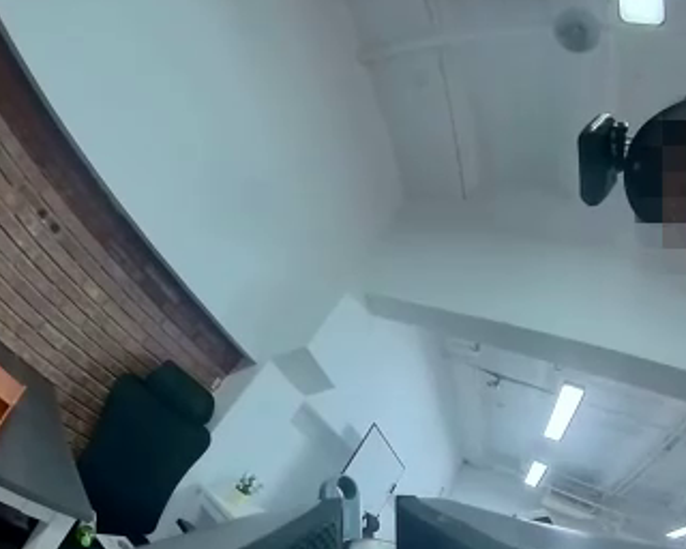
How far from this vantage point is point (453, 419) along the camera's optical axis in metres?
4.373

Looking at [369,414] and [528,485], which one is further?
[528,485]

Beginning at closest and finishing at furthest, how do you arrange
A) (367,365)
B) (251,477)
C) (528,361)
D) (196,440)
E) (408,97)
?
(196,440)
(251,477)
(408,97)
(367,365)
(528,361)

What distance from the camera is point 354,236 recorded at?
6.868ft

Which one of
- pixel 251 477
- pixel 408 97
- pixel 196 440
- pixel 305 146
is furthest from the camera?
pixel 408 97

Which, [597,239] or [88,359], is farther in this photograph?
[597,239]

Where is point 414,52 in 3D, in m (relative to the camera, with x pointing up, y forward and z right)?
(1.305, 1.746, 0.393)

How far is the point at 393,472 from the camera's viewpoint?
8.744ft

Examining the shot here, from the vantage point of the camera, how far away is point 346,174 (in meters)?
1.961

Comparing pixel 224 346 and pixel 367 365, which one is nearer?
pixel 224 346

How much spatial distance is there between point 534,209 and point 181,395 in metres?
2.238

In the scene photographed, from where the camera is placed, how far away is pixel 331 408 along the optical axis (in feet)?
7.079

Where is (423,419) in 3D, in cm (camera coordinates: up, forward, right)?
(-171.0, 351.6, 96.4)

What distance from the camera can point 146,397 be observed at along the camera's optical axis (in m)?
1.149

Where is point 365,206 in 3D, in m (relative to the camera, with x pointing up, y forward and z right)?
(0.444, 2.141, 0.144)

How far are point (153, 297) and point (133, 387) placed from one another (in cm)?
38.7

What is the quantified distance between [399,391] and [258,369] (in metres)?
1.796

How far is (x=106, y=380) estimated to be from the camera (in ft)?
3.730

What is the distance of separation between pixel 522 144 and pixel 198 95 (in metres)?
1.706

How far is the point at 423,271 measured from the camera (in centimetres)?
185.7

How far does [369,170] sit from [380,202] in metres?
0.240

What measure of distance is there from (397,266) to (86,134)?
1641 mm

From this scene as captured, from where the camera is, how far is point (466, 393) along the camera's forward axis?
12.393ft
